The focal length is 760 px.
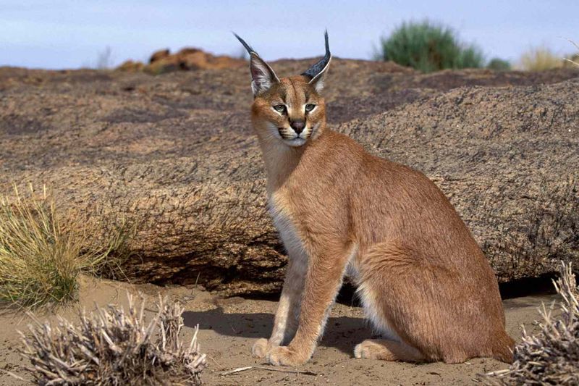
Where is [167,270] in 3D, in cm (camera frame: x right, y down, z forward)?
(-112, 71, 698)

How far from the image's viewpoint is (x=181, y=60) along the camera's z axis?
24.9 metres

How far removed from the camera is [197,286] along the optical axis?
7.14 m

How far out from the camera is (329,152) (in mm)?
5488

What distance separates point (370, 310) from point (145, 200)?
2562 mm

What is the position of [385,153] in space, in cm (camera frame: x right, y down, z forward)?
(87, -36, 691)

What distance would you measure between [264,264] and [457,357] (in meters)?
2.21

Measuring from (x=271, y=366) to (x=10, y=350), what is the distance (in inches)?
86.5

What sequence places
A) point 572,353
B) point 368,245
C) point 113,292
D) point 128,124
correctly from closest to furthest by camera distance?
point 572,353 < point 368,245 < point 113,292 < point 128,124

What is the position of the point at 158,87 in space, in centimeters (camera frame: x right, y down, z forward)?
(-241, -193, 1394)

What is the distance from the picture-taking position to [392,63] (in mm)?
15500

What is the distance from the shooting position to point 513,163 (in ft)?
20.5

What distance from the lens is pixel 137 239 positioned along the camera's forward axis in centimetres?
671

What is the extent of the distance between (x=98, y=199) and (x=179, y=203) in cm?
81

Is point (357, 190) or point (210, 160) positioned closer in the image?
point (357, 190)

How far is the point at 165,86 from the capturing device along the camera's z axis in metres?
14.0

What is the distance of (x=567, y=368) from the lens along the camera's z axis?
3725mm

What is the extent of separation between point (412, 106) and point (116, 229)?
321 centimetres

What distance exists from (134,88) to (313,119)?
30.6 feet

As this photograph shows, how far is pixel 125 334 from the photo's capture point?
13.1 ft

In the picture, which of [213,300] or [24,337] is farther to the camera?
[213,300]

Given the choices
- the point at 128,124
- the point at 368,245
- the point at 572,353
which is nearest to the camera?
the point at 572,353

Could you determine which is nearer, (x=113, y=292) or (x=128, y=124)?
(x=113, y=292)
